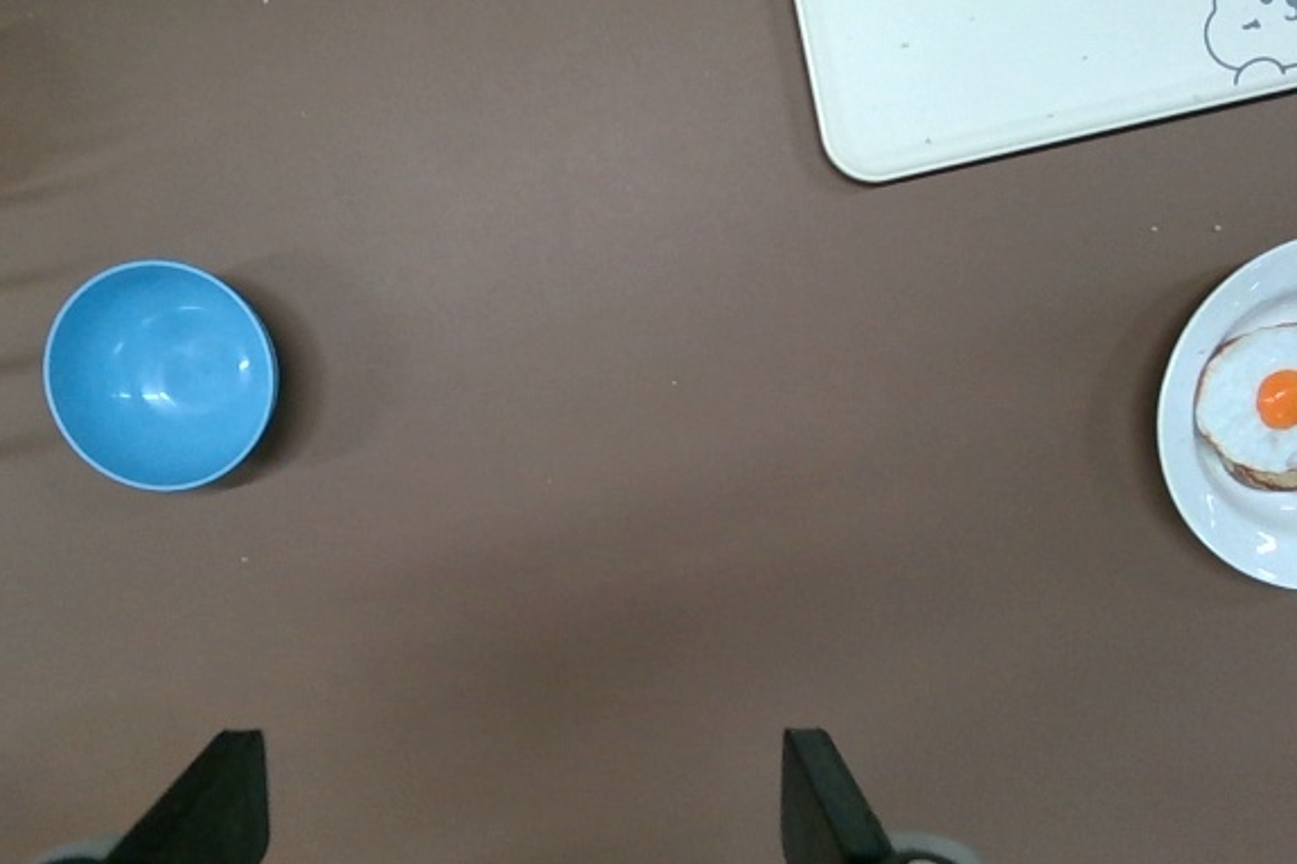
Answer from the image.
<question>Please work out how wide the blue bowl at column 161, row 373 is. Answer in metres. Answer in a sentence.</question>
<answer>Side to side, the width of the blue bowl at column 161, row 373 is about 0.135 metres.</answer>
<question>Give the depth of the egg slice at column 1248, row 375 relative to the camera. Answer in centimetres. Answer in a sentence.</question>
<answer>The z-distance from the camera to the egg slice at column 1248, row 375 is 52.7 centimetres.</answer>
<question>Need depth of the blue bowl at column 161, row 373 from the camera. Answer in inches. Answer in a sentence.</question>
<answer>The distance from the camera to the blue bowl at column 161, row 373 is 21.5 inches.</answer>
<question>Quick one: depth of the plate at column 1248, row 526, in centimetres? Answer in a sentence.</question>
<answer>Seen from the camera, the plate at column 1248, row 526 lies at a depth of 54.6 centimetres.</answer>
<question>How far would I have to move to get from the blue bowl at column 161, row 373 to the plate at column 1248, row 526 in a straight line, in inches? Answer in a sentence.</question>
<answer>The blue bowl at column 161, row 373 and the plate at column 1248, row 526 are 27.2 inches apart.</answer>
